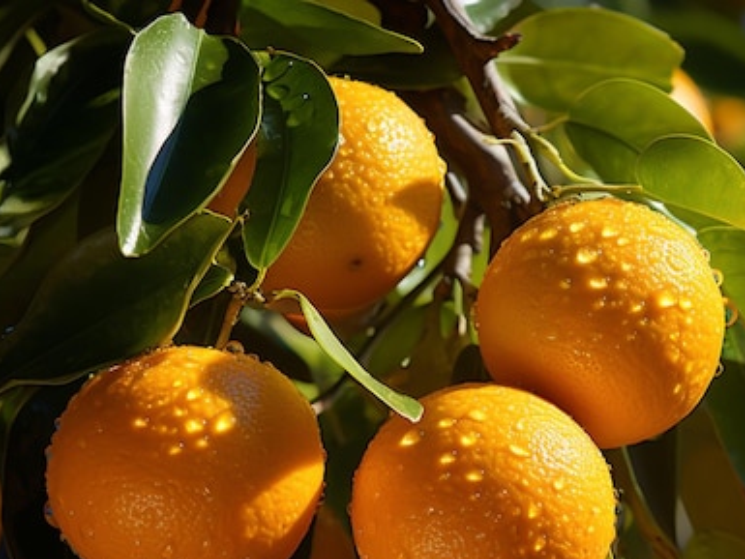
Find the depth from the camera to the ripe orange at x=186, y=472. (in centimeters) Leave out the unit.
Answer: 55
